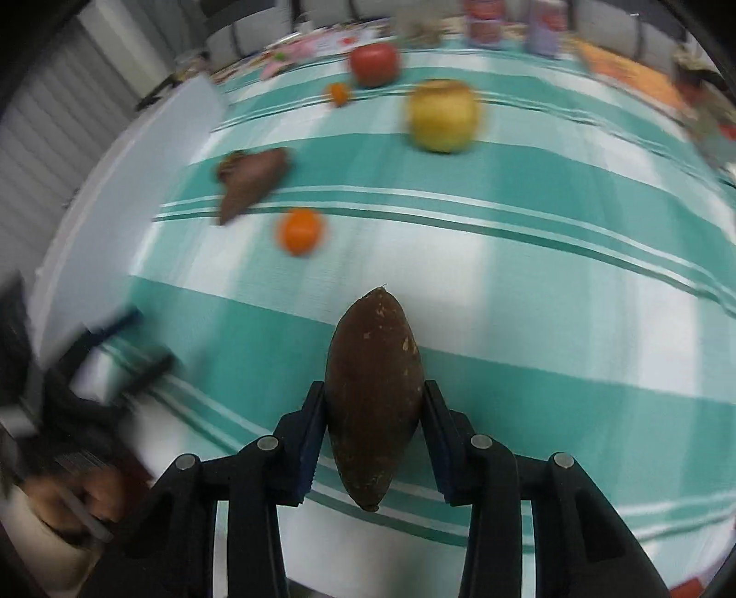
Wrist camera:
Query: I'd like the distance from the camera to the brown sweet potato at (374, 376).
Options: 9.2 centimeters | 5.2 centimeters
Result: 9.2 centimeters
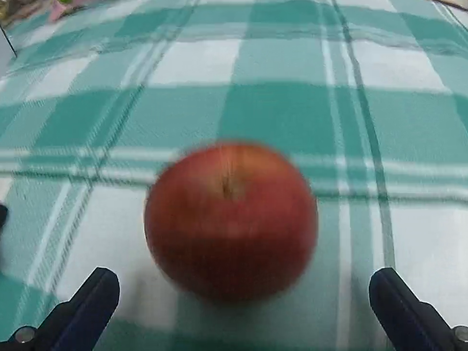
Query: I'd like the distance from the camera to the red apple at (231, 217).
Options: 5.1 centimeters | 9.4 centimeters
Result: 9.4 centimeters
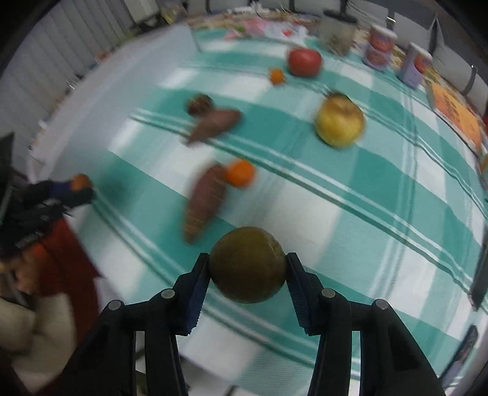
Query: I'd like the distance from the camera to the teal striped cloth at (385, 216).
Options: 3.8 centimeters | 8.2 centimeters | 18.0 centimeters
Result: 18.0 centimeters
